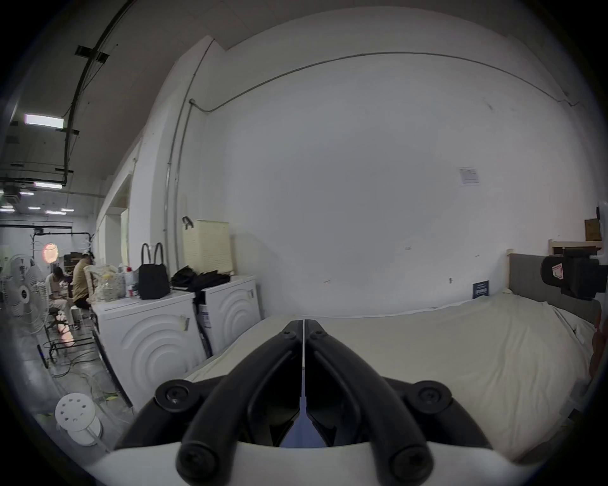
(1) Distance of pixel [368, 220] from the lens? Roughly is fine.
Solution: The camera is 4 feet from pixel [368, 220].
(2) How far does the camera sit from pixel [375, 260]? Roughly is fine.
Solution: It's 4 feet away.
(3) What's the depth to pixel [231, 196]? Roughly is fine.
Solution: I'd say 6 feet.
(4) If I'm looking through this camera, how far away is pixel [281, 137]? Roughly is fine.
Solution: Roughly 5 feet from the viewpoint.
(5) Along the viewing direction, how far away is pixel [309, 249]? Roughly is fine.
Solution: I'd say 5 feet.
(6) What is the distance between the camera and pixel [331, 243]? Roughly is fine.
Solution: 5 feet or so.
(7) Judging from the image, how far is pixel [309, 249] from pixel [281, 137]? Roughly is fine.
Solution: Estimated: 4 feet.
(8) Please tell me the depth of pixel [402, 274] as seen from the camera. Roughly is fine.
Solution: Around 4 feet.
